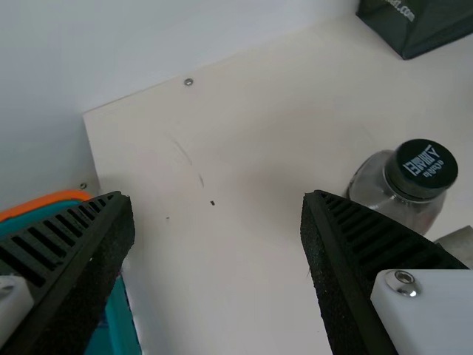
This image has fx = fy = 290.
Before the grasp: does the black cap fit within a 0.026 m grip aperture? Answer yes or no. no
